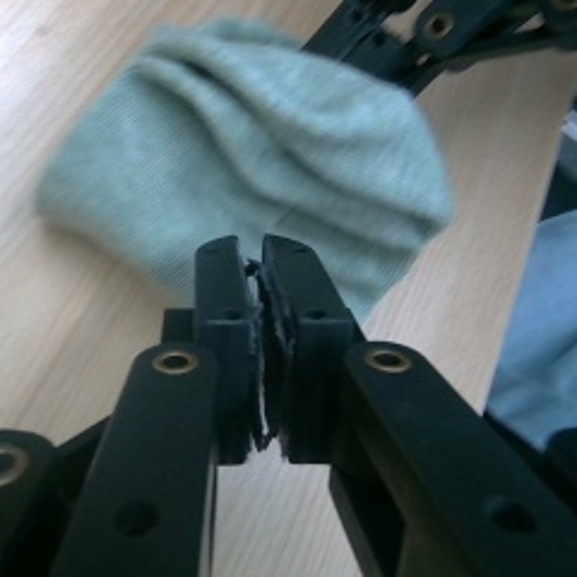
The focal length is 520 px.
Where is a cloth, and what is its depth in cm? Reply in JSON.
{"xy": [241, 138], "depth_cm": 11.4}
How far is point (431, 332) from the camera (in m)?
0.15
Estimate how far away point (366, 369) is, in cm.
7.1
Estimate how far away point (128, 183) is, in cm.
12.0
